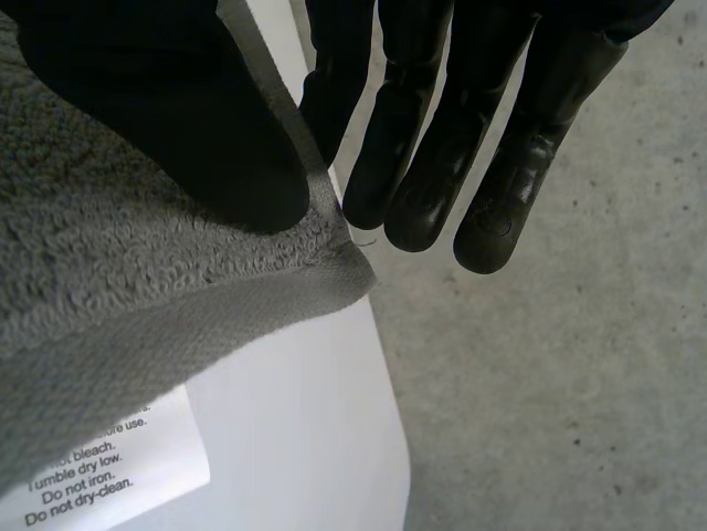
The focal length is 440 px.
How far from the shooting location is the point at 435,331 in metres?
0.550

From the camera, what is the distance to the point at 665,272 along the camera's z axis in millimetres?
477

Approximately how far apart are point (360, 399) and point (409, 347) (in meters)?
0.132

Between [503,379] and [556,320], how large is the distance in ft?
0.321

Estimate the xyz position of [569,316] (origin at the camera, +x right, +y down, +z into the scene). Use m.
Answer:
(0.258, 0.065, 0.509)

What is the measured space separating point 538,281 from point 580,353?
0.326 feet

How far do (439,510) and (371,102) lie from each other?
1.771 ft

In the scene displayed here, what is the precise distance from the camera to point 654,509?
1.701 ft

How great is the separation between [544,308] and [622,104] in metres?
0.238

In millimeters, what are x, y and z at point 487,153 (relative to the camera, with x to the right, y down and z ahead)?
(159, -125, 501)

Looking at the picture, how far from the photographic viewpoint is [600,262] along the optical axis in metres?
0.492

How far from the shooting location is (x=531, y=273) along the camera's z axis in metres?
0.512

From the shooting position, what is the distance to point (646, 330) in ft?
1.610

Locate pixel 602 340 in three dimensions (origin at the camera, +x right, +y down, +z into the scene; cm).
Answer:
(29.5, 9.1, 50.4)

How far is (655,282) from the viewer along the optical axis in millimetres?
481

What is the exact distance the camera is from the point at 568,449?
1.746 feet

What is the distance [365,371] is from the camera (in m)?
0.485

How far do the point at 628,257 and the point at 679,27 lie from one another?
0.785 ft
